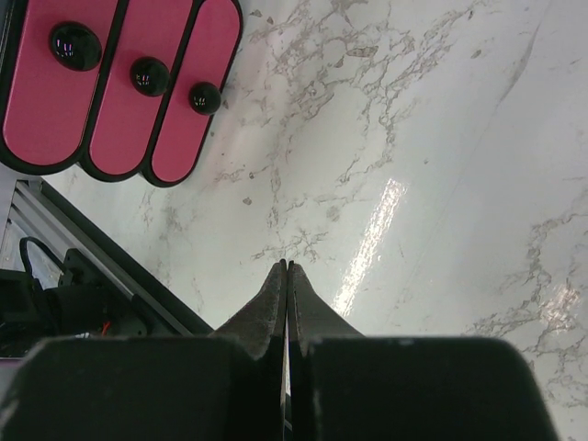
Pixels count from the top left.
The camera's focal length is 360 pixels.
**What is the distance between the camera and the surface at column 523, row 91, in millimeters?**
The camera is 235 mm from the surface at column 523, row 91.

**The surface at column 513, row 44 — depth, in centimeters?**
Somewhere near 23.8 cm.

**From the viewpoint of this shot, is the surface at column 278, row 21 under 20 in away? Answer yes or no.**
Yes

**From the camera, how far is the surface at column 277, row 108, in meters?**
The camera is 0.336 m from the surface at column 277, row 108.

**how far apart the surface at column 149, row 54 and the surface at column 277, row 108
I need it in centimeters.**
It's about 11.6 cm.

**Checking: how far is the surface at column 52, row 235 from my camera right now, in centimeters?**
Close to 54.7 cm.

